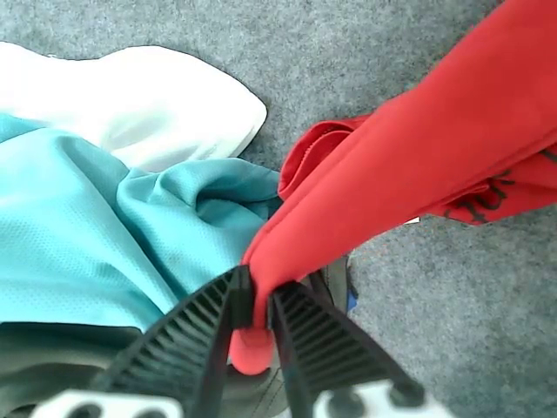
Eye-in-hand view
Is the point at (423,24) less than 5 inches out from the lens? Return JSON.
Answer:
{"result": false}
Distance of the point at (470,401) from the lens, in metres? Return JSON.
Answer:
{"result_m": 0.227}
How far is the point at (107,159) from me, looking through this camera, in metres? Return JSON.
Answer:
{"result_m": 0.210}
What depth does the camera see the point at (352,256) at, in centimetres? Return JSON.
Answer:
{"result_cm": 23.7}
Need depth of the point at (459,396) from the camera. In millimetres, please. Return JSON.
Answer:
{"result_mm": 228}
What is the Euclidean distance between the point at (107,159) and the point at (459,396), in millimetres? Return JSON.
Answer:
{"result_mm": 238}
